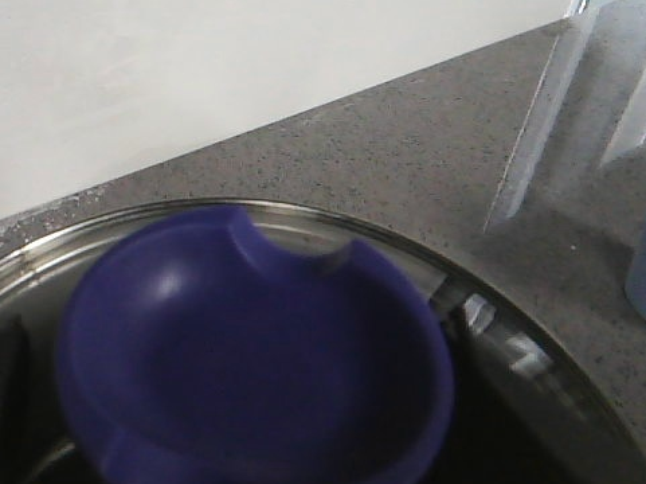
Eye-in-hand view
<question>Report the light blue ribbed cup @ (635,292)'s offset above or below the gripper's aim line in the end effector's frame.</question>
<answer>You'd move 0.123 m down.</answer>
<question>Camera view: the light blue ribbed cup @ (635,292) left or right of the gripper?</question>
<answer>Right, no doubt.</answer>
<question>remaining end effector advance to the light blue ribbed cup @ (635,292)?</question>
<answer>Around 0.231 m forward.</answer>
